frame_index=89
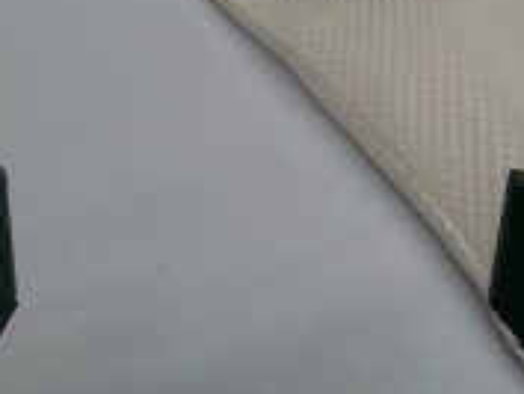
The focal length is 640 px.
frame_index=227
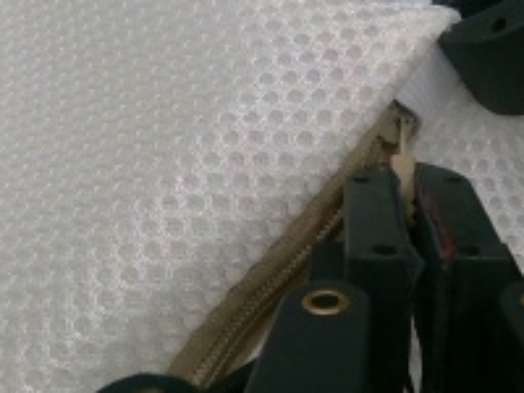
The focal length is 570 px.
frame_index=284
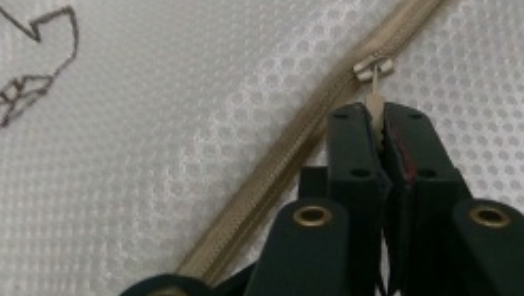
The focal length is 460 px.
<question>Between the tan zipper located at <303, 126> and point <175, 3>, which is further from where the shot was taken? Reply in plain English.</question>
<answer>That would be point <175, 3>.</answer>
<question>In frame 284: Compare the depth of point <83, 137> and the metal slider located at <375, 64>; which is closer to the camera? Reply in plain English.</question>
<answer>The metal slider located at <375, 64>, it seems.</answer>
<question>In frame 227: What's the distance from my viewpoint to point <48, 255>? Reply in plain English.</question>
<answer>Looks like 11.6 cm.</answer>
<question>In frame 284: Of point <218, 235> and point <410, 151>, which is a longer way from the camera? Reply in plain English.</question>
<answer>Point <218, 235>, it's more distant.</answer>
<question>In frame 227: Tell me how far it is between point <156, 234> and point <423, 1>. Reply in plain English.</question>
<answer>Estimated: 12.8 cm.</answer>
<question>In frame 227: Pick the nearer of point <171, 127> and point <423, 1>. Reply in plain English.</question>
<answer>Point <171, 127> is in front.</answer>
